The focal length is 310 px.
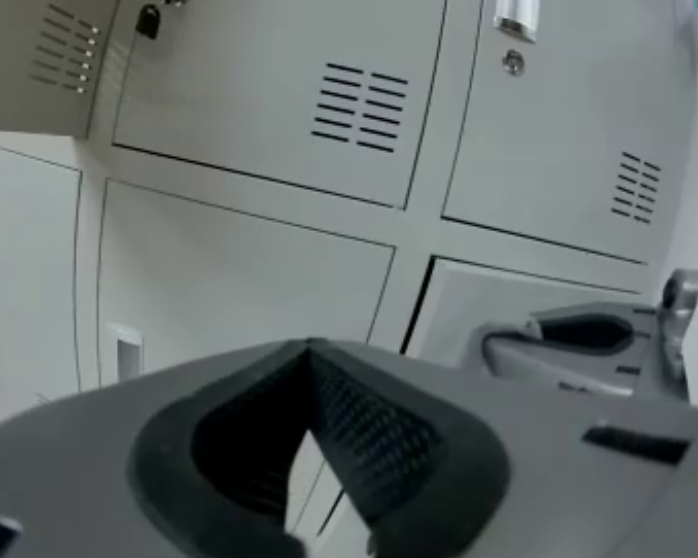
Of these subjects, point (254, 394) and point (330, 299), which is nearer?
point (254, 394)

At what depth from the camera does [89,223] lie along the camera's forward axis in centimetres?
22.5

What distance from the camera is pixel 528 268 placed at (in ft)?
0.871

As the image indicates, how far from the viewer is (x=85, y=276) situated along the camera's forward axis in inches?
9.58

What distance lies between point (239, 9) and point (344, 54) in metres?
0.096

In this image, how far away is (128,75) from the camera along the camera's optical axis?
0.600 ft

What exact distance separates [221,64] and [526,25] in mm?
263

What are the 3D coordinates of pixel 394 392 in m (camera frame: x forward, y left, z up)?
(0.085, -0.012, -0.030)

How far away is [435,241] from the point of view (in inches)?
9.86

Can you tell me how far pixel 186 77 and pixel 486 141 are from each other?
25.2 centimetres

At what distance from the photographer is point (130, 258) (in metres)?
0.239

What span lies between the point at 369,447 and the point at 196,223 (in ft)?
0.700

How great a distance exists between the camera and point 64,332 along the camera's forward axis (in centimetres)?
26.4

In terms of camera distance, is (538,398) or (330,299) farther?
(330,299)

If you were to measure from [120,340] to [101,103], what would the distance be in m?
0.229

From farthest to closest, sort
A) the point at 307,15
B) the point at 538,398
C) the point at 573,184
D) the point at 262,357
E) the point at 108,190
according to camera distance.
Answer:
1. the point at 573,184
2. the point at 108,190
3. the point at 307,15
4. the point at 262,357
5. the point at 538,398

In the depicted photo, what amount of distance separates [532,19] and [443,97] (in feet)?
0.387

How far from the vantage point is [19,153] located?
195mm

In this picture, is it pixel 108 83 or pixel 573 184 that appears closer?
pixel 108 83

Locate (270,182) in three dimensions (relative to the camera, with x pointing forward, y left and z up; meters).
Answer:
(0.225, 0.060, 0.073)

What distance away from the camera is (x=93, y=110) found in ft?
0.623

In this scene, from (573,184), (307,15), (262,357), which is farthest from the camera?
(573,184)

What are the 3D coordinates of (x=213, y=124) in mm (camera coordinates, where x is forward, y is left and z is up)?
(205, 106, 118)
